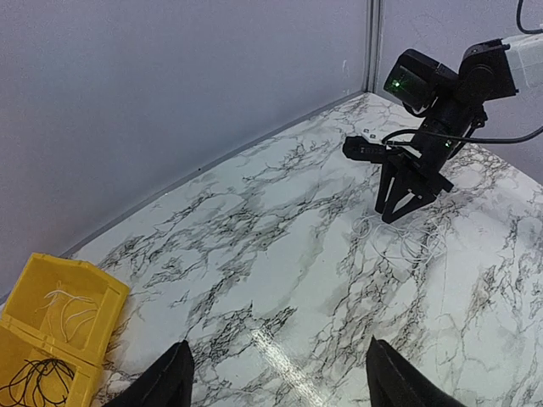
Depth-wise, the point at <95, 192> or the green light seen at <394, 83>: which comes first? the green light seen at <394, 83>
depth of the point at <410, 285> 342mm
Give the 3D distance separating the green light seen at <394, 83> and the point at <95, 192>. 500mm
